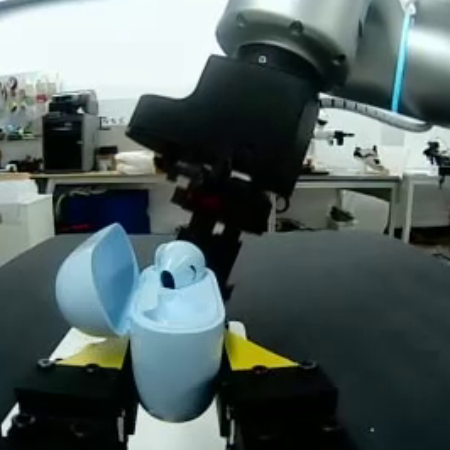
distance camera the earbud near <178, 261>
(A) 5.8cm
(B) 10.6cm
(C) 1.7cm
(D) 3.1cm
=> (B) 10.6cm
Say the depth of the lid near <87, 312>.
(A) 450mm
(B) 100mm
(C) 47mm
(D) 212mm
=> (B) 100mm
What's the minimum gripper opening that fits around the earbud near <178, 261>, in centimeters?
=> 1.5cm.
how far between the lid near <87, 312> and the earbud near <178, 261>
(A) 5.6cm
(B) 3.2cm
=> (B) 3.2cm
